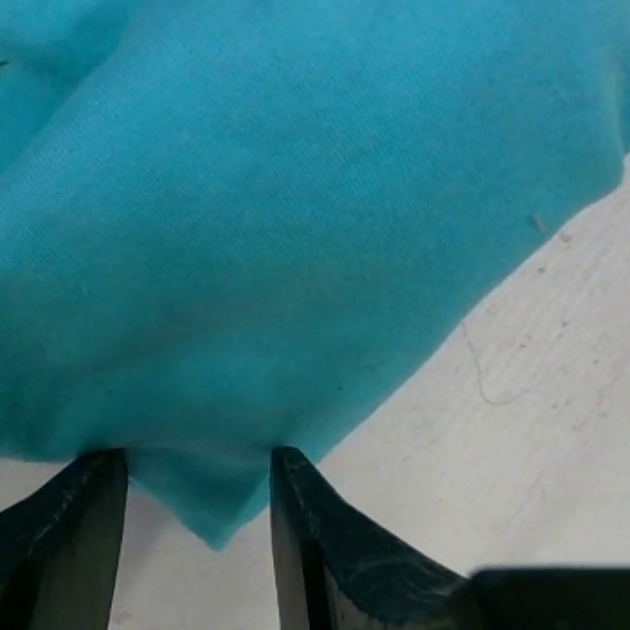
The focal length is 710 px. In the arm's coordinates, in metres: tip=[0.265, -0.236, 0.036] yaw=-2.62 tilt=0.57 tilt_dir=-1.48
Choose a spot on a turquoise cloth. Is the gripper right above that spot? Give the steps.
Turquoise cloth: pixel (152, 200)
Going straight down, the gripper lands at: (193, 459)
Gap right in the image: about -0.012 m
Gap up in the image: about 0.058 m
Image right, in the arm's axes = (cos(yaw), sin(yaw)) = (cos(-2.62), sin(-2.62)) = (-0.867, -0.498)
Image up, in the arm's axes = (-sin(yaw), cos(yaw)) = (0.498, -0.867)
Move = gap right * image right + gap up * image up = -0.012 * (-0.867, -0.498) + 0.058 * (0.498, -0.867) = (0.039, -0.044) m
Target = tip + move = (0.265, -0.236) + (0.039, -0.044) = (0.304, -0.280) m
Distance to move = sqrt(0.039^2 + (-0.044)^2) = 0.059 m
Lined up (within 0.02 m)? 0.059 >= 0.02, so no
